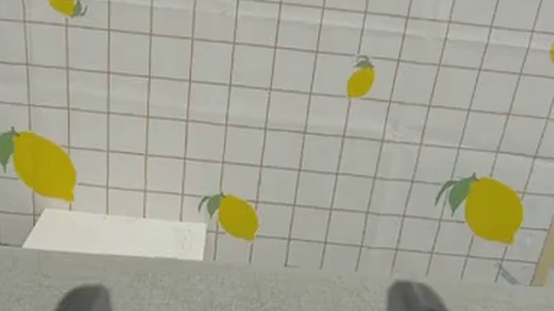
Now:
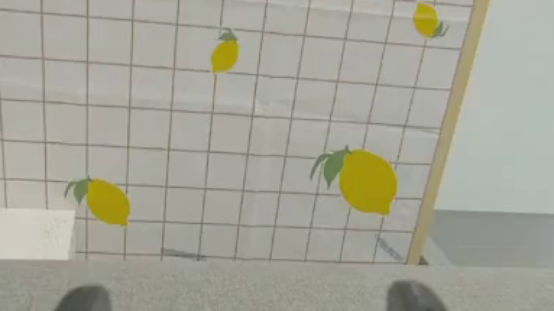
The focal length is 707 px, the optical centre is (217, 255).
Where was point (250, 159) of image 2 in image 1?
[377, 183]
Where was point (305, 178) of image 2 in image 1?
[430, 203]
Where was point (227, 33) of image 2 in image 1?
[364, 61]
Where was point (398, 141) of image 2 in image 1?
[527, 170]
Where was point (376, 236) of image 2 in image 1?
[498, 264]
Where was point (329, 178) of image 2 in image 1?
[454, 204]
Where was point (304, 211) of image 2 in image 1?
[427, 236]
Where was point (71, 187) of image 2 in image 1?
[205, 201]
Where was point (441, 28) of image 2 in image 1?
out of view
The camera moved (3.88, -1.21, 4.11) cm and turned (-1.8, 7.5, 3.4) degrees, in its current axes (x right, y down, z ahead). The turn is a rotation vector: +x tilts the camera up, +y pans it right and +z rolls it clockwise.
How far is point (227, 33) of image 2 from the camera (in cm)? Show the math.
In image 1: (364, 61)
Lens distortion: small
Corrected for the turn = (364, 61) rotated by (1.8, -7.5, -3.4) degrees = (258, 35)
Parallax in x = 258 - 227 = 31 px
Pixels from centre = 258 - 217 = 41 px
Depth = (focal length · move right - pixels from centre · move ahead) / parallax = (707 · 3.88 - 41 · 4.11) / 31 = (2743.16 - 168.51) / 31 = 2574.65 / 31 = 83.1 cm
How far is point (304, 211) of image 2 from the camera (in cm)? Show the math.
In image 1: (427, 236)
Lens distortion: small
Corrected for the turn = (427, 236) rotated by (1.8, -7.5, -3.4) degrees = (328, 205)
Parallax in x = 328 - 304 = 24 px
Pixels from centre = 328 - 217 = 111 px
Depth = (focal length · move right - pixels from centre · move ahead) / parallax = (707 · 3.88 - 111 · 4.11) / 24 = (2743.16 - 456.21) / 24 = 2286.95 / 24 = 95.3 cm
